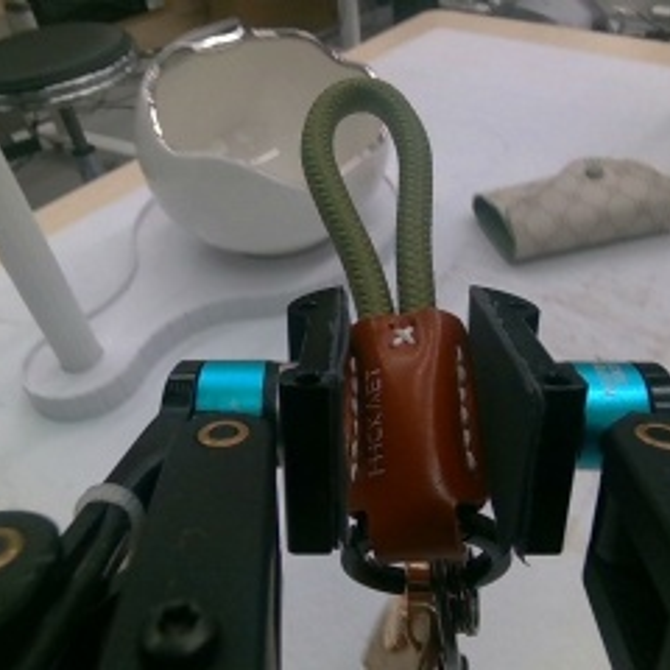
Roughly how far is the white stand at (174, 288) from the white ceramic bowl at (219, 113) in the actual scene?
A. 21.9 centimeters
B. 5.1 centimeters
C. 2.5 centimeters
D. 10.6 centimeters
D
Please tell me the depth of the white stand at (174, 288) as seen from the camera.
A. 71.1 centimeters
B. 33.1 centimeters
B
